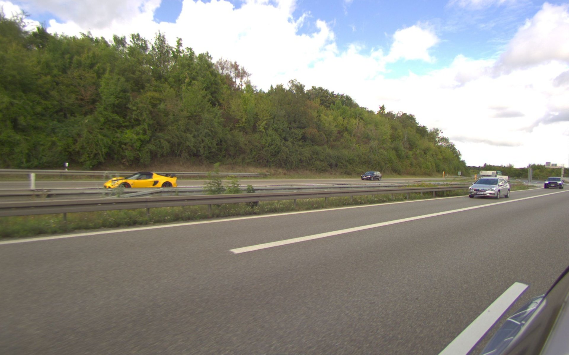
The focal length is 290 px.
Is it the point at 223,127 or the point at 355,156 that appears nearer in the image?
the point at 223,127

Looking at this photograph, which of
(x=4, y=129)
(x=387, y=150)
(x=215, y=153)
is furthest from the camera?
(x=387, y=150)

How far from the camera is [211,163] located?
1429 inches

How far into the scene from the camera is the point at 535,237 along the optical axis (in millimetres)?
7060

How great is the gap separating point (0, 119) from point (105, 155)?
293 inches

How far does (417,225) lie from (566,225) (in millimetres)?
4557

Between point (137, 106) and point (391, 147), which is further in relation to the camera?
point (391, 147)

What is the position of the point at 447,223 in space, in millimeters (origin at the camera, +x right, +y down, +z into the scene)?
(5121, 1452, 9050)

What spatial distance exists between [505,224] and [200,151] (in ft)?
101

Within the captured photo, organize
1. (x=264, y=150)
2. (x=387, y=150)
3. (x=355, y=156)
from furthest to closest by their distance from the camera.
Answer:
(x=387, y=150)
(x=355, y=156)
(x=264, y=150)

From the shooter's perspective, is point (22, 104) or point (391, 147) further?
point (391, 147)

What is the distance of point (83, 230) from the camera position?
7.43 meters

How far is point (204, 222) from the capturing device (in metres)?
8.66

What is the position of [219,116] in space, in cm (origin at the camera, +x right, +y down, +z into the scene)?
(-914, -827, 4373)

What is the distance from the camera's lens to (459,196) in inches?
845

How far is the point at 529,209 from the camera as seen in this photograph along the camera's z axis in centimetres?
1336

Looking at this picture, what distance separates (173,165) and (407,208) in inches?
1022

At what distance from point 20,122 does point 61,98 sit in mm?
6838

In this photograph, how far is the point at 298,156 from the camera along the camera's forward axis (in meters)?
47.0

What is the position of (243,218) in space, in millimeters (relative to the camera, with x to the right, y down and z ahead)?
(-1242, 1408, 9749)

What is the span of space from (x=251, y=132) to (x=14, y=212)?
124 ft

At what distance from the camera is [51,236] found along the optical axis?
21.7 feet

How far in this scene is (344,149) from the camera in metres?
58.2
